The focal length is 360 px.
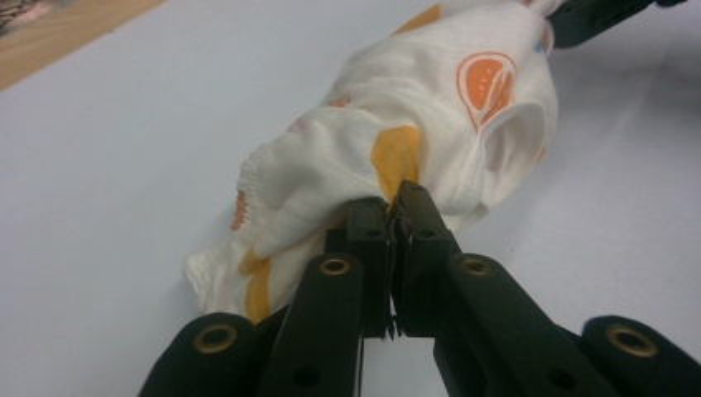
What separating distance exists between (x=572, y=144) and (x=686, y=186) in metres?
0.060

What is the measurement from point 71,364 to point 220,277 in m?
0.077

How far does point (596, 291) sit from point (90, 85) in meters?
0.310

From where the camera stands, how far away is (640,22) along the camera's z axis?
26.6 centimetres

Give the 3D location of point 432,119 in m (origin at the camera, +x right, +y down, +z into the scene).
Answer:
(0.023, -0.022, 0.100)

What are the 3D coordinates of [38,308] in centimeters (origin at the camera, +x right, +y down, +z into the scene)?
(-13.7, 4.8, 15.6)

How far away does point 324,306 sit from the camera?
0.200 ft

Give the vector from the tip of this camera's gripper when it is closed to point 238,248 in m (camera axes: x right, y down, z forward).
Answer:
(-0.046, 0.009, 0.003)

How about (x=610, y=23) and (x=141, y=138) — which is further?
(x=141, y=138)

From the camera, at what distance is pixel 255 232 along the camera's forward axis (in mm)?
112

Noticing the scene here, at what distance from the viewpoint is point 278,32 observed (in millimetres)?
260

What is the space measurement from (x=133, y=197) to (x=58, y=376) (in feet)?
0.275

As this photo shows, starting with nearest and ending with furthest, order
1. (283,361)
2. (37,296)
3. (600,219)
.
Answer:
(283,361)
(37,296)
(600,219)

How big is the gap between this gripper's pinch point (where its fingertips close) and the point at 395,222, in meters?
0.022

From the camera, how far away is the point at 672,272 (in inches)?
6.54

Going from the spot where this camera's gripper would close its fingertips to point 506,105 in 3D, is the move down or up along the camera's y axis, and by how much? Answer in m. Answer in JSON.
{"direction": "up", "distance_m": 0.039}

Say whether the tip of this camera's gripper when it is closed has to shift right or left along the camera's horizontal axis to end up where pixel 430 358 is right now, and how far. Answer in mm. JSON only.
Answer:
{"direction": "right", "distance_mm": 23}

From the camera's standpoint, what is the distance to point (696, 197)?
0.188m

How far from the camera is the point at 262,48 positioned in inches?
9.82

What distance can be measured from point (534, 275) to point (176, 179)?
186 millimetres

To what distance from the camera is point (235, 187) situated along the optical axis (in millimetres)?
189

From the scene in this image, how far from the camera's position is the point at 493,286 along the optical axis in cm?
6.5

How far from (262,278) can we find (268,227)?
0.016m

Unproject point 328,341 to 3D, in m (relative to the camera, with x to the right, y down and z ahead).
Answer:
(-0.003, 0.021, 0.054)

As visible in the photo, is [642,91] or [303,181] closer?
[303,181]

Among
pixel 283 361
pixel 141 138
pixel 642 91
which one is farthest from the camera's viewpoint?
pixel 642 91

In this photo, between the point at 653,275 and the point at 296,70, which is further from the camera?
the point at 296,70
